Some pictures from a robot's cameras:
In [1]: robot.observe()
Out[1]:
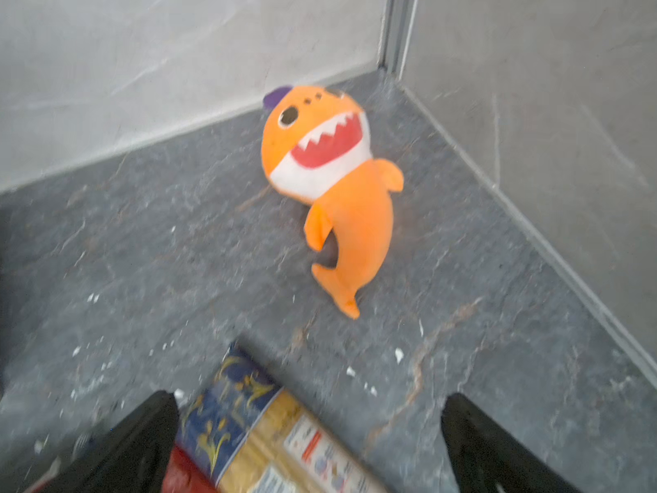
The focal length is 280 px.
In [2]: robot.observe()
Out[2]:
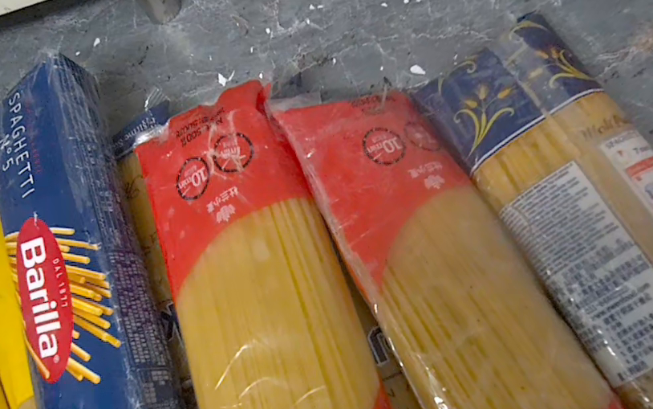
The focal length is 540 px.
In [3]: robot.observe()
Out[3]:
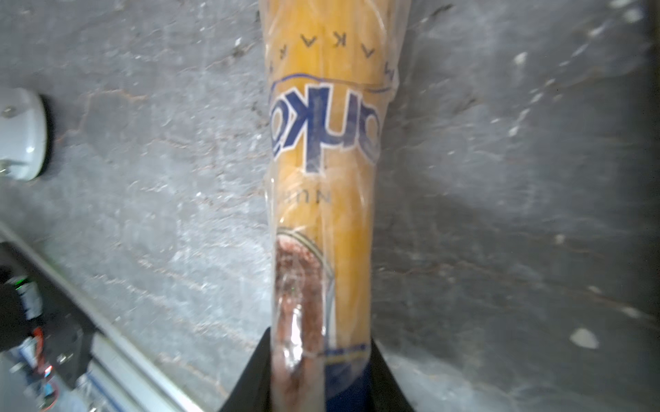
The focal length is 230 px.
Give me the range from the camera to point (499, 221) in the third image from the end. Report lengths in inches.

12.8

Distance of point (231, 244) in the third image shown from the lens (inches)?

6.1

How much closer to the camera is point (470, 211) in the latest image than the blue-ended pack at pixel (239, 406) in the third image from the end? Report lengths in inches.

4.5

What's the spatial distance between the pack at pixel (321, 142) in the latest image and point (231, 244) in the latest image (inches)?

4.6

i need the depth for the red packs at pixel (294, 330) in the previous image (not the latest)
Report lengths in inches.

9.0

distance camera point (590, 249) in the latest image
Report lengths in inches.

3.4

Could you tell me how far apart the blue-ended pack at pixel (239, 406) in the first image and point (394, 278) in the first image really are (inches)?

7.2

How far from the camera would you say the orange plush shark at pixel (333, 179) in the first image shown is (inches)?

10.5

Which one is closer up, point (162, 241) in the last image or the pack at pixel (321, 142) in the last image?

pack at pixel (321, 142) in the last image

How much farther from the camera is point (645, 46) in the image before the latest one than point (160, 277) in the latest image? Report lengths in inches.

4.5

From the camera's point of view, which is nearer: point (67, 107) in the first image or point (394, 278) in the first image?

point (394, 278) in the first image

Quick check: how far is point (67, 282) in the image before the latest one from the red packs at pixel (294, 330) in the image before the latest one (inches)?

4.5

